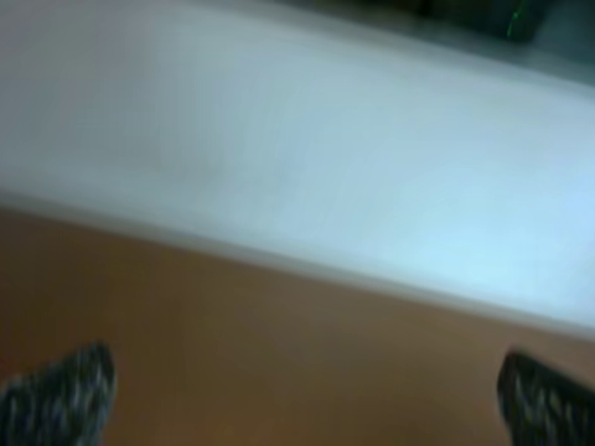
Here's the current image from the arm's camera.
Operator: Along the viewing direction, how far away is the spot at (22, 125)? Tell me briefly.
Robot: About 66 centimetres from the camera.
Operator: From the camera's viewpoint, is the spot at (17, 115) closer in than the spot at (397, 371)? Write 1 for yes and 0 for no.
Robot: 0
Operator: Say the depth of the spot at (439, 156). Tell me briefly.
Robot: The camera is 62 centimetres from the spot at (439, 156).
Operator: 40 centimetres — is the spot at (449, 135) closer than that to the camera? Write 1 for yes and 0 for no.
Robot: 0
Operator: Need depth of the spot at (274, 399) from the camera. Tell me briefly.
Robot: About 44 centimetres.
